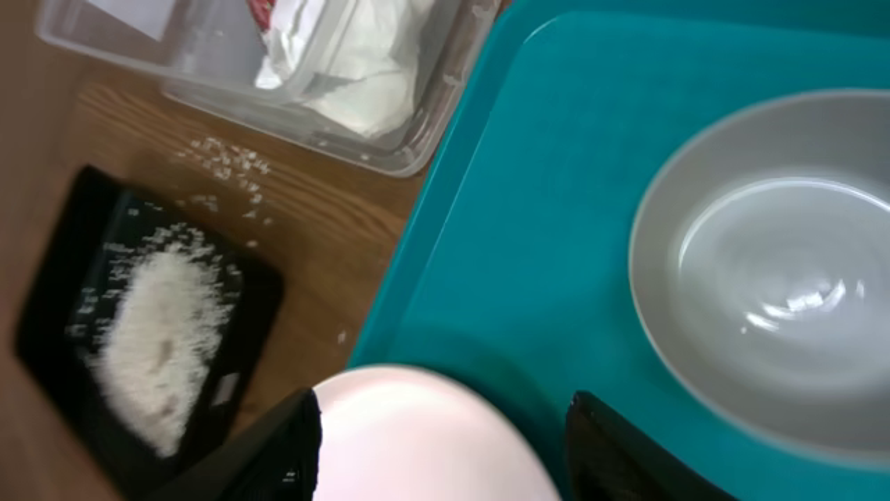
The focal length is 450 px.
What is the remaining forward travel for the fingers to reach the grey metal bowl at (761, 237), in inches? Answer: 4.2
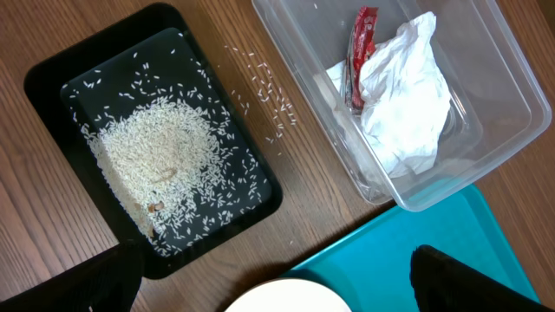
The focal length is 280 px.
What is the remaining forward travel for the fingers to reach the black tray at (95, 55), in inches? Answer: 11.0
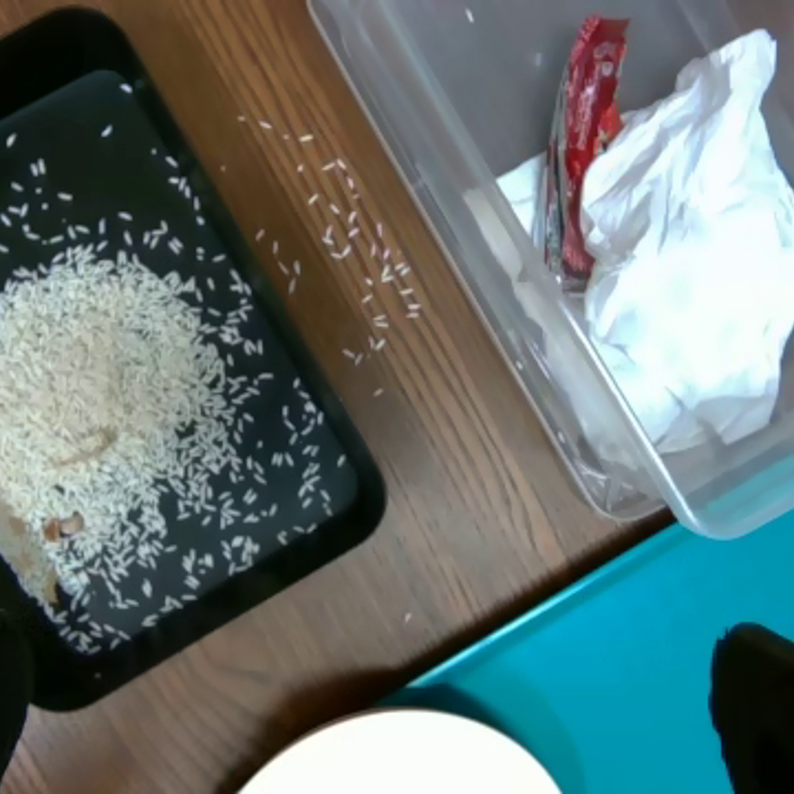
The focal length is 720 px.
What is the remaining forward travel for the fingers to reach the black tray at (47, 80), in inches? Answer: 11.8
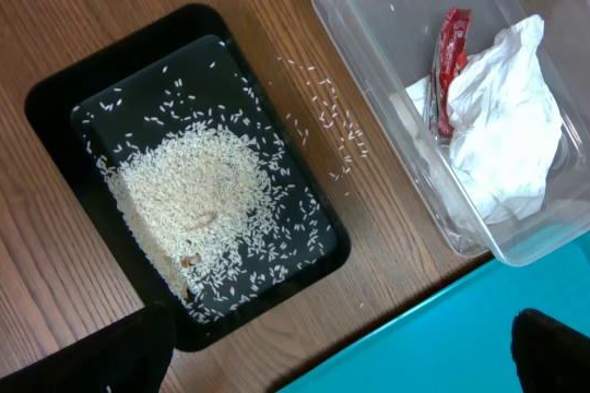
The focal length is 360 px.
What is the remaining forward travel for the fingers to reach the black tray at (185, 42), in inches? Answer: 11.9
